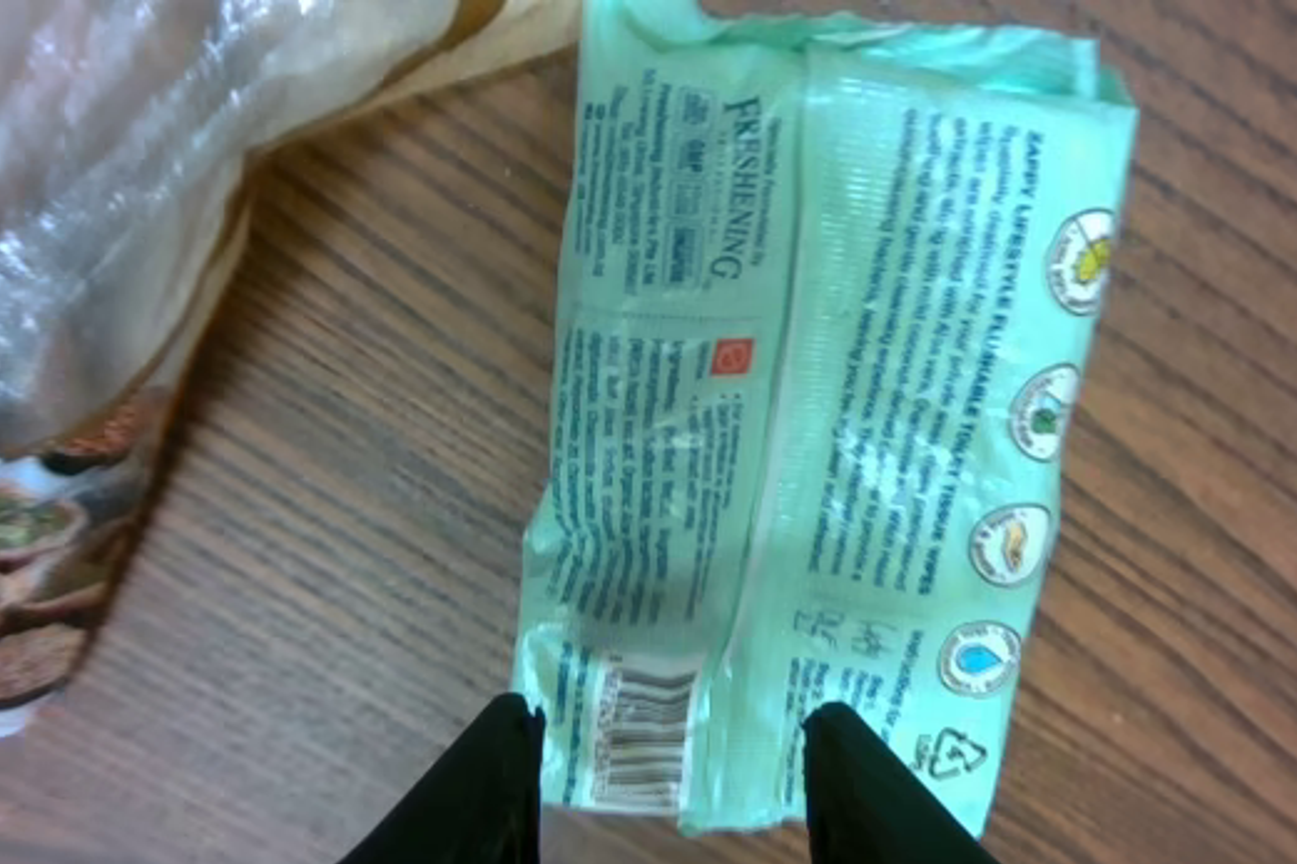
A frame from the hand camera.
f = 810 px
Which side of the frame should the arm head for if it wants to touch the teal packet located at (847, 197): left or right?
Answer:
right
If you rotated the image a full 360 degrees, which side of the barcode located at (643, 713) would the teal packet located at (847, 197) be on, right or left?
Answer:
right
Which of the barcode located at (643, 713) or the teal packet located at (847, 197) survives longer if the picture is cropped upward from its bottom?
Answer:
the teal packet
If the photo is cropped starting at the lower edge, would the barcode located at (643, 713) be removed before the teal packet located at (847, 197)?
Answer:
yes
